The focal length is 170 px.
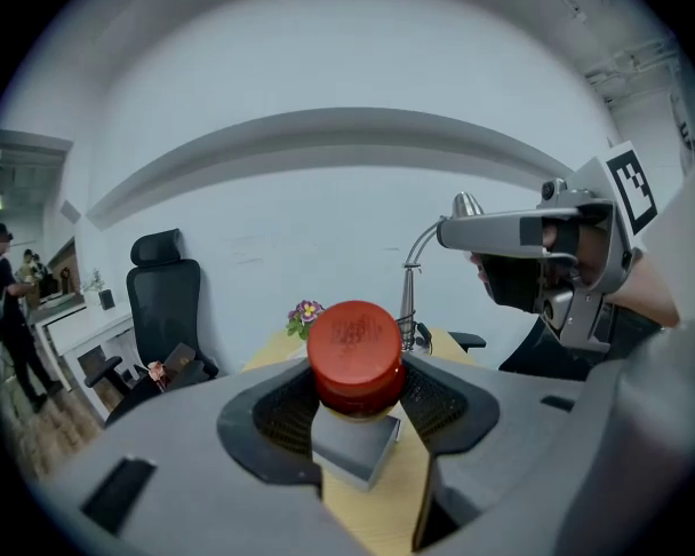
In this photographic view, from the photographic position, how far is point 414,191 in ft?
2.122

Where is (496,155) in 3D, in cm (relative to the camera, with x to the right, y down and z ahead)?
(74.6, -61.9, 57.7)

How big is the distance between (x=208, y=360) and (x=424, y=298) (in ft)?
4.124

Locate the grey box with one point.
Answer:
(356, 444)

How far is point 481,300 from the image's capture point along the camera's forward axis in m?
0.731

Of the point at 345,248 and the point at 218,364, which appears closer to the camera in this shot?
the point at 345,248

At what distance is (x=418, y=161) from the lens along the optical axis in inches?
24.19

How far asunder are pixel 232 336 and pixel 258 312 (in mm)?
249

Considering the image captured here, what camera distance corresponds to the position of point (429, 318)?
76.7 cm

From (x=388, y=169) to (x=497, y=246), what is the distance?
692 millimetres

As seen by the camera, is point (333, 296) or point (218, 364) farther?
point (218, 364)

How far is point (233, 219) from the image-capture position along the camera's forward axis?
683 millimetres

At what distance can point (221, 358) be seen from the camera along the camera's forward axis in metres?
0.871

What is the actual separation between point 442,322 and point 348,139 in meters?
0.939

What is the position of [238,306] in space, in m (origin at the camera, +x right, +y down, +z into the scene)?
(-0.543, 0.142, 0.783)

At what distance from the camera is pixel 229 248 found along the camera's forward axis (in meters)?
0.716

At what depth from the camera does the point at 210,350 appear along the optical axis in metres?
0.859

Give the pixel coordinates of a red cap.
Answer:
(356,349)
